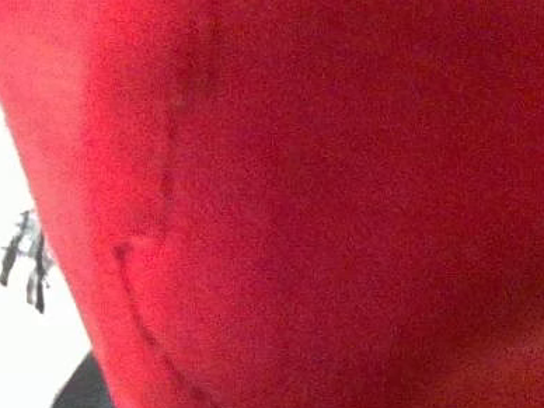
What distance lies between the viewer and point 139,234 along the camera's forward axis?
0.190 feet

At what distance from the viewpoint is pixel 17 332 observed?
82.8cm

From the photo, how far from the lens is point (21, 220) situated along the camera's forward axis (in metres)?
0.848

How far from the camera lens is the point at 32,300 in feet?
2.708
